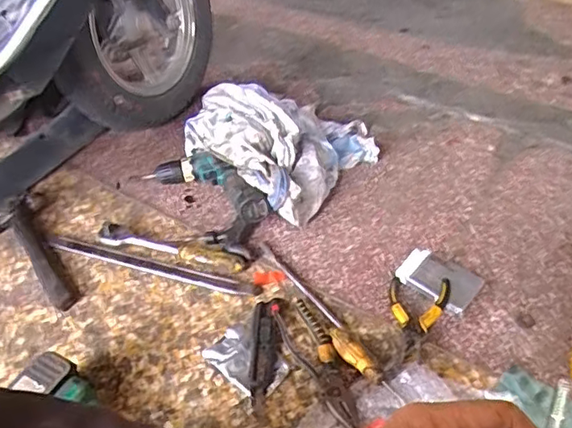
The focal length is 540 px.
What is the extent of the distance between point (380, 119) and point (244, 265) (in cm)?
48.3

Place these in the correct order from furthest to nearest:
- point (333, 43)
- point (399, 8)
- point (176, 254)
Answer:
point (399, 8), point (333, 43), point (176, 254)

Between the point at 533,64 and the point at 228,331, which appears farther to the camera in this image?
the point at 533,64

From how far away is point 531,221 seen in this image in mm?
887

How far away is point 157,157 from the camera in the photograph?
107.5cm

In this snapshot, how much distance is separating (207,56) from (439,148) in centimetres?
54.2

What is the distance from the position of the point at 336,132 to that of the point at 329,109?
0.409ft

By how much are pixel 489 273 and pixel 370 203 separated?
0.225 metres

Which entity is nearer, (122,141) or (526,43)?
(122,141)

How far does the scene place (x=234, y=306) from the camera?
0.786 m

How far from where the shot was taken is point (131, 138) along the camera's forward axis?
1.086 m

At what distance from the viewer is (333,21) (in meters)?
1.451

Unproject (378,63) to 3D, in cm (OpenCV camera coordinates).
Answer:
(21.7, -35.4, 127.0)

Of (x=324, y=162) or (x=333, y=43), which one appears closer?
(x=324, y=162)

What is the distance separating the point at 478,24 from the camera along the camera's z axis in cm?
144.0

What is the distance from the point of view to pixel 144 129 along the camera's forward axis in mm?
1081

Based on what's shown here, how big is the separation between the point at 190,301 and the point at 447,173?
517mm

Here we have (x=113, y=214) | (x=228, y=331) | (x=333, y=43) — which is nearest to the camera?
(x=228, y=331)

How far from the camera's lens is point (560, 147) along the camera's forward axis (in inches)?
40.17

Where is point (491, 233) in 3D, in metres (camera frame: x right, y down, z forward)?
(0.332, 0.032, 0.871)

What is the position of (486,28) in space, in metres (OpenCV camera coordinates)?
(0.525, -0.487, 1.415)

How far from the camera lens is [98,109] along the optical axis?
0.959m

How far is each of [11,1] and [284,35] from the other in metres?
0.740
